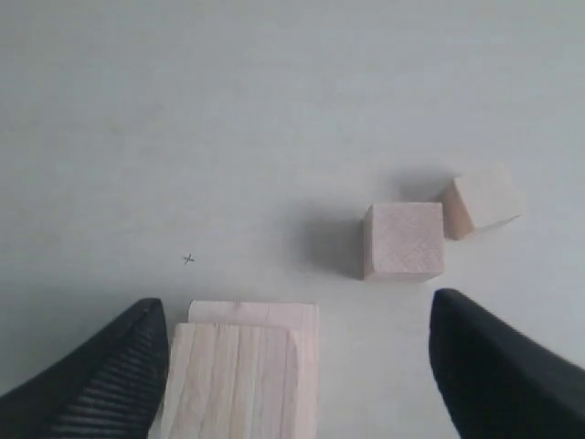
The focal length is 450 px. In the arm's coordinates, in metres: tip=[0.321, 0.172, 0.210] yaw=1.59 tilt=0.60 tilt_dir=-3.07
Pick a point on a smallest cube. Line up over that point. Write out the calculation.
Smallest cube: at (482, 200)
Spot straight below the gripper: (296, 320)
Error right in the image ≈ 0.133 m
Error up in the image ≈ 0.086 m
Image right, in the arm's axes = (cos(yaw), sin(yaw)) = (cos(1.59), sin(1.59)) = (-0.019, 1.000)
Image up, in the arm's axes = (-sin(yaw), cos(yaw)) = (-1.000, -0.019)
Move = error right × image right + error up × image up = 0.133 × (-0.019, 1.000) + 0.086 × (-1.000, -0.019) = (-0.089, 0.131) m
New position = tip + move = (0.321, 0.172) + (-0.089, 0.131) = (0.232, 0.303) m
Distance to move = √((-0.089)² + 0.131²) = 0.158 m
Lined up already (within 0.02 m)? 0.158 ≥ 0.02, so no
